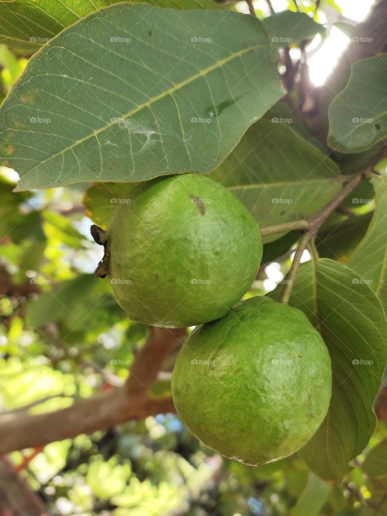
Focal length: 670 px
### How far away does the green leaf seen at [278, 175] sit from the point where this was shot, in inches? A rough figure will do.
13 in.

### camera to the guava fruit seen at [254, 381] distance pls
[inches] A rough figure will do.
10 in.

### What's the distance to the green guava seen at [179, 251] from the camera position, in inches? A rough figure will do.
10 in.

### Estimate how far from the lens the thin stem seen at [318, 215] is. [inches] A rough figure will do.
12 in.

